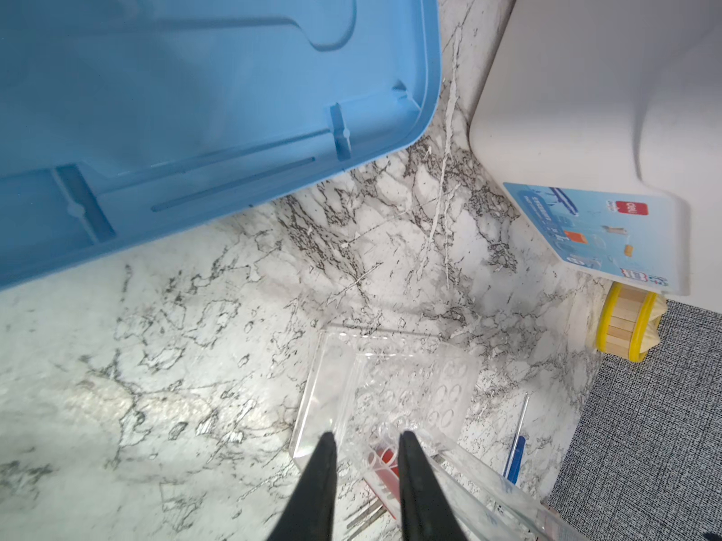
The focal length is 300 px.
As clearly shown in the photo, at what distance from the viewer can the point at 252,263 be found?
14.8 cm

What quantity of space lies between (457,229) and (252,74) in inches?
6.77

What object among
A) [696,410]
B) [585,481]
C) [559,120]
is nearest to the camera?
[559,120]

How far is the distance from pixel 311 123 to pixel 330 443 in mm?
126

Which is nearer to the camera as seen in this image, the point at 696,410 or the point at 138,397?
the point at 138,397

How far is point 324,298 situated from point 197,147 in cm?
9.4

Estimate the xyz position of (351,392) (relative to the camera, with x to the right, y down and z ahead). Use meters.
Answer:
(-0.006, 0.077, 0.202)

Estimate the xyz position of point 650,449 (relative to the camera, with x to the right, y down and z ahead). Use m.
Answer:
(0.608, 0.353, 0.616)

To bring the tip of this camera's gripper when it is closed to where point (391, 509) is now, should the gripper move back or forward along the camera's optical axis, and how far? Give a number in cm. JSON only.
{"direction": "back", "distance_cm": 3.0}

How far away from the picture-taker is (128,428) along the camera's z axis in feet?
0.426

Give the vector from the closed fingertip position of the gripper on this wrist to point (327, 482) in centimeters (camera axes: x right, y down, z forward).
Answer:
(-0.9, -0.5, -2.0)

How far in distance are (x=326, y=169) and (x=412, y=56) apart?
0.272 feet

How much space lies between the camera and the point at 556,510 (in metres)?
0.679

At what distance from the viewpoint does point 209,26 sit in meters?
0.114

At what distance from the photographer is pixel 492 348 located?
321 mm

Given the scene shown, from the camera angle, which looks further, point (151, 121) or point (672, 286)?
point (672, 286)

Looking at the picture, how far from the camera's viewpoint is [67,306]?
110 millimetres

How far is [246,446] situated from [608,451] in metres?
0.837

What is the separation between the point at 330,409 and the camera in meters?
0.191

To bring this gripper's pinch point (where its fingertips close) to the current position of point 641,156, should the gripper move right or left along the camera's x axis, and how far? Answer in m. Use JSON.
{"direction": "right", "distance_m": 0.128}

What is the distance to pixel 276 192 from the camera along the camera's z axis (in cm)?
13.2

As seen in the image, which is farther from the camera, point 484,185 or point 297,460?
point 484,185

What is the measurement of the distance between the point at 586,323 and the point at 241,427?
582mm

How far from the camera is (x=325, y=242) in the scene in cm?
17.0

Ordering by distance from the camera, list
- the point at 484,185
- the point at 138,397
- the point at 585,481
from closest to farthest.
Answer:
the point at 138,397 < the point at 484,185 < the point at 585,481

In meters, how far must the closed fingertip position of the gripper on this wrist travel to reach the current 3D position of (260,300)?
0.088

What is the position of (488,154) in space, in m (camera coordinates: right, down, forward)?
(0.090, -0.076, 0.213)
